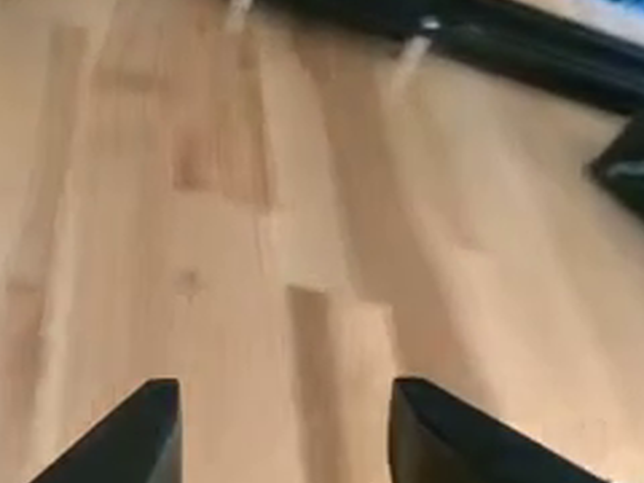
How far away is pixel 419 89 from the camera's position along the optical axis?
0.490 meters

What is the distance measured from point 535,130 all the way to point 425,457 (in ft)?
1.454

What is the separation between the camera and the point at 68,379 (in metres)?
0.260

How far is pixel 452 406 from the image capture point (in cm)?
9.8

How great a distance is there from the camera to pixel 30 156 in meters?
0.320

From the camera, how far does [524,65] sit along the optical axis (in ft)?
1.782

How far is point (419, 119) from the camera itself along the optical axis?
46.6 centimetres

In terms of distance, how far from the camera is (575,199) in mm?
475

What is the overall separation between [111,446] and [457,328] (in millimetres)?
288

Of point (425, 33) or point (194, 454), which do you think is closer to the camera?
point (194, 454)

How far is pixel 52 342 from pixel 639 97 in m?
0.431

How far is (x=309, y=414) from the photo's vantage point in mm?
293

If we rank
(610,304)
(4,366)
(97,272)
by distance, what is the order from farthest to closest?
(610,304) → (97,272) → (4,366)

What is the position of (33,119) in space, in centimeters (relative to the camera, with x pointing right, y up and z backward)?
(-11.4, 4.8, -33.5)

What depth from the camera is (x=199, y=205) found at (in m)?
0.344

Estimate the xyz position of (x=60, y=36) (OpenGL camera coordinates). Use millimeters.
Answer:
(-117, 92, -381)

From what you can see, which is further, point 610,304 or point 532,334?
point 610,304

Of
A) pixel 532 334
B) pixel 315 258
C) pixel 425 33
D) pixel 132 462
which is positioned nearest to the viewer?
pixel 132 462

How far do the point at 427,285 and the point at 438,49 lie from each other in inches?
7.91

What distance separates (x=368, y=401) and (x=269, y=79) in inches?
7.31

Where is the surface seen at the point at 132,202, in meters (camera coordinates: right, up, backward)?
(-0.072, 0.015, -0.327)

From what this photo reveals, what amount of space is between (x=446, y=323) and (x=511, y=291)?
0.159ft

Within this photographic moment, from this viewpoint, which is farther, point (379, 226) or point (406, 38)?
point (406, 38)
